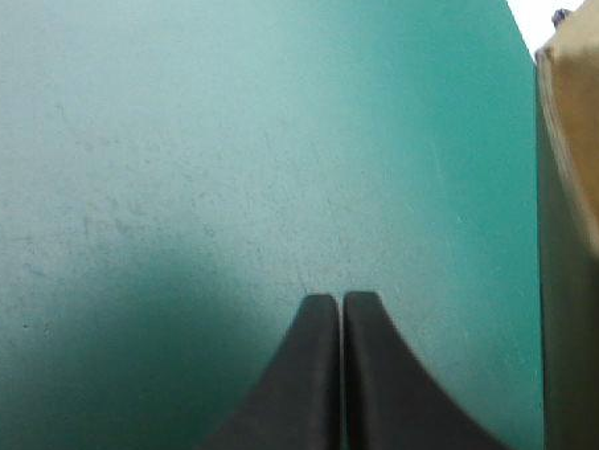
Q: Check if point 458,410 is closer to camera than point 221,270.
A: yes
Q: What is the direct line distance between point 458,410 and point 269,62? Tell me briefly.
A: About 45.3 centimetres, straight-line.
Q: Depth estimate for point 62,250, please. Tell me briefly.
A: Roughly 35.7 centimetres.
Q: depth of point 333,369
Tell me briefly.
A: Roughly 9.5 centimetres from the viewpoint.
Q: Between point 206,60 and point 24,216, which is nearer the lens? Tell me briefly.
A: The nearer one is point 24,216.
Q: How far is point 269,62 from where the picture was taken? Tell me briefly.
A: About 50.6 centimetres.
